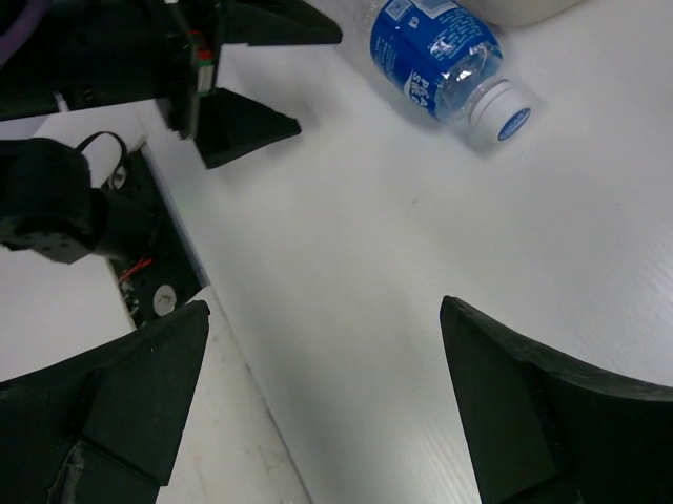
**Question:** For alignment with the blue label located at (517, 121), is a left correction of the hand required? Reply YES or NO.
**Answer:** NO

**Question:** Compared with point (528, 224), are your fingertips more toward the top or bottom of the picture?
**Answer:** bottom

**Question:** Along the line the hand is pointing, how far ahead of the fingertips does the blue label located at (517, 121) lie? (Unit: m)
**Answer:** roughly 0.141 metres

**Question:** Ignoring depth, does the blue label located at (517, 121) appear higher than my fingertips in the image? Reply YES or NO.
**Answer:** YES

